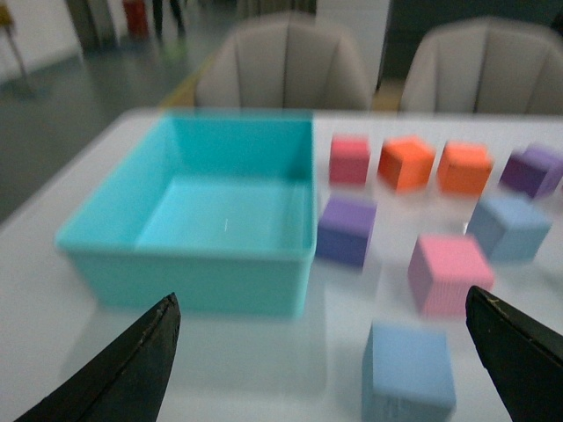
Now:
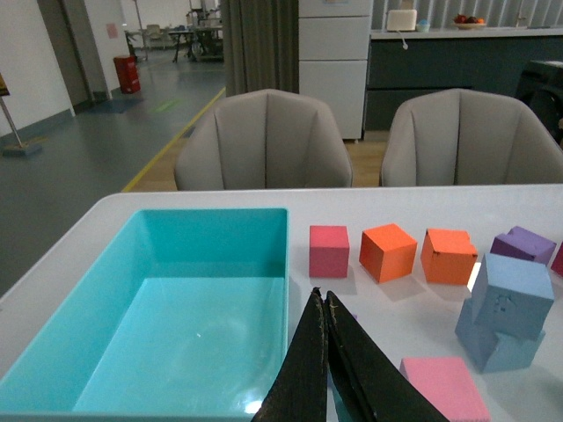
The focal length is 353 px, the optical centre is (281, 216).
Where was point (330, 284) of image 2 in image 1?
[348, 192]
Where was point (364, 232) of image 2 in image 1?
[384, 145]
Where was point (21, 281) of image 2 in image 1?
[57, 180]
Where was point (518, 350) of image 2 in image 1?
[524, 240]
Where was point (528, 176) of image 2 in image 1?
[548, 115]
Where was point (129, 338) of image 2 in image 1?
[162, 225]
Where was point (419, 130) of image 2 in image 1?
[441, 65]
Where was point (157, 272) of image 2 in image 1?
[184, 177]
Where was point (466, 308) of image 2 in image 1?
[479, 205]
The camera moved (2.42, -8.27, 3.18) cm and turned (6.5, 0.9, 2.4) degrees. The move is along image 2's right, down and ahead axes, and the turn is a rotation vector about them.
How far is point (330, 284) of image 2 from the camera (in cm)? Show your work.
Match in image 1: (348, 192)
Lens distortion: small
Without the rotation = (348, 192) rotated by (-6.5, -0.9, -2.4) degrees = (342, 229)
Shift in y = 229 - 284 = -55 px
Pixels from centre = 229 - 216 = 13 px
Depth = (focal length · move down - pixels from centre · move ahead) / shift = (353 · (-8.27) - 13 · 3.18) / (-55) = (-2919.31 - 41.34) / (-55) = -2960.65 / (-55) = 53.8 cm
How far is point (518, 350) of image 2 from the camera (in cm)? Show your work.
Match in image 1: (524, 240)
Lens distortion: small
Without the rotation = (524, 240) rotated by (-6.5, -0.9, -2.4) degrees = (521, 270)
Shift in y = 270 - 350 = -80 px
Pixels from centre = 270 - 216 = 54 px
Depth = (focal length · move down - pixels from centre · move ahead) / shift = (353 · (-8.27) - 54 · 3.18) / (-80) = (-2919.31 - 171.72) / (-80) = -3091.03 / (-80) = 38.6 cm
